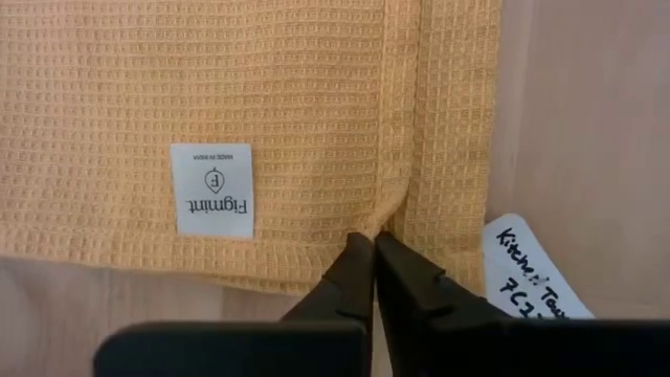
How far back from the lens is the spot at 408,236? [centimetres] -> Roughly 11.0 centimetres.
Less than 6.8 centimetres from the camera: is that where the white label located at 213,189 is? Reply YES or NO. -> NO
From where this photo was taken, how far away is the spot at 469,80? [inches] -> Looks like 4.4 inches.
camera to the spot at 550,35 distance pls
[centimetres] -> The camera is 11.1 centimetres from the spot at 550,35.
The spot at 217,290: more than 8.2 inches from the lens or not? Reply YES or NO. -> NO
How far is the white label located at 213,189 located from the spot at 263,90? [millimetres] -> Somewhere around 38 millimetres.
